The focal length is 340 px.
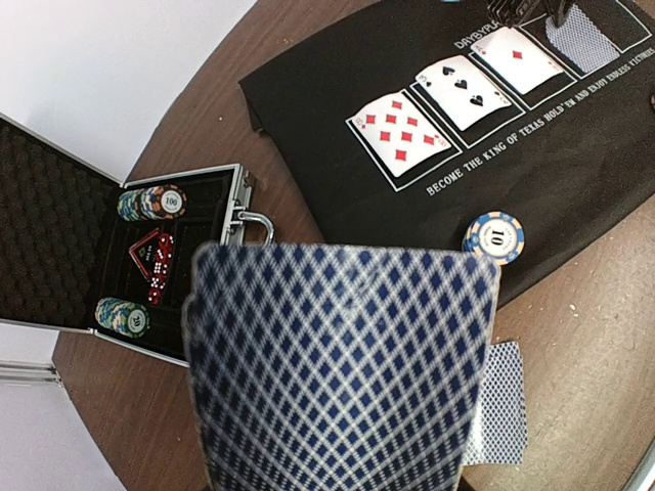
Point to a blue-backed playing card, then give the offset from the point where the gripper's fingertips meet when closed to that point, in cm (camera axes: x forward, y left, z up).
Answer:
[338, 369], offset (-4.4, 0.1, 3.5)

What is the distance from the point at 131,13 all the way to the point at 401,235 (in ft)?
1.521

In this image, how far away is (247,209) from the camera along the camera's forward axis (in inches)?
13.37

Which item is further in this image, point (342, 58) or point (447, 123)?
point (342, 58)

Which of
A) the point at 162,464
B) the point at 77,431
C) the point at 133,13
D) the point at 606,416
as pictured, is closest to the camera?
the point at 606,416

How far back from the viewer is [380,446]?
1.98 inches

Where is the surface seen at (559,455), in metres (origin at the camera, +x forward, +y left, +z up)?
(0.195, -0.170, -0.153)

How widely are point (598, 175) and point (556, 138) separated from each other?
5.0 centimetres

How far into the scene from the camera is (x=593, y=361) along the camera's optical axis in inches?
8.04

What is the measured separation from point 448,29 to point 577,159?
0.206m

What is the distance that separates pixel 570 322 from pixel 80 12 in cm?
62.3

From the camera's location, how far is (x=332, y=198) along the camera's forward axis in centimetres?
30.3

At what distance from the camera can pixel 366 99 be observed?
0.324 metres

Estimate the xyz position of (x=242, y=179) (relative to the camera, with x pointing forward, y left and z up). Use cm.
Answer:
(33.3, 9.6, 7.7)

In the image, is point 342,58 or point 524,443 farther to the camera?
point 342,58

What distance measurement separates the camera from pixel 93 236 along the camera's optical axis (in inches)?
14.52

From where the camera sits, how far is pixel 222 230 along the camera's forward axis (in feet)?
1.030

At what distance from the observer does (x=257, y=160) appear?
364 mm
